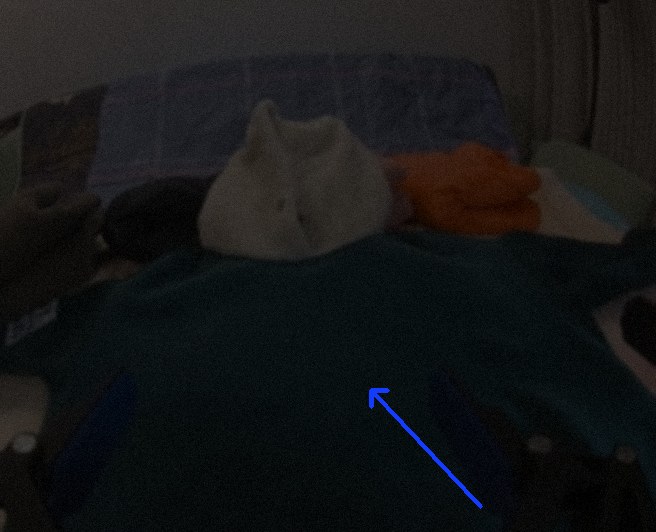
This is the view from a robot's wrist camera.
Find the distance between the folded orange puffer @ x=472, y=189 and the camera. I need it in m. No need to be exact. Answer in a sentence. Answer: That's 0.50 meters.
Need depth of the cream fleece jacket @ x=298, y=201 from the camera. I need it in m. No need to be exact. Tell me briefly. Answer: 0.42 meters, roughly.
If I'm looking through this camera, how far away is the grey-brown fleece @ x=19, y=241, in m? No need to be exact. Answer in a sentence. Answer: The camera is 0.32 meters from the grey-brown fleece @ x=19, y=241.
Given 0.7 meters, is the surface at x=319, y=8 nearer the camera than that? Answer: No.
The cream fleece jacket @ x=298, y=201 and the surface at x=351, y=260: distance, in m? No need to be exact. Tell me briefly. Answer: ~0.10 meters
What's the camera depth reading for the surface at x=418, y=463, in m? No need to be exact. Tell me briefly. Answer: About 0.21 meters from the camera.
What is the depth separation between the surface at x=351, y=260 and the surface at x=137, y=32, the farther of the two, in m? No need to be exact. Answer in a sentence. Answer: My estimate is 0.66 meters.
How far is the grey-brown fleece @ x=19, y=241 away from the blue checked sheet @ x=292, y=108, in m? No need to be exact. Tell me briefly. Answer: ~0.97 meters
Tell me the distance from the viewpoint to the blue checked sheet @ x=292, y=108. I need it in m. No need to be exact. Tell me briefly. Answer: About 1.11 meters from the camera.
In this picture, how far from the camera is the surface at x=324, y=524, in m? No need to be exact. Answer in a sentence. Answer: The depth is 0.17 meters.
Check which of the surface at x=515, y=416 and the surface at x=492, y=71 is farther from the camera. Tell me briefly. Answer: Looks like the surface at x=492, y=71.
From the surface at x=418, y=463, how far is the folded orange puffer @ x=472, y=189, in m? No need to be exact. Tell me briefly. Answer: Estimated: 0.41 meters.
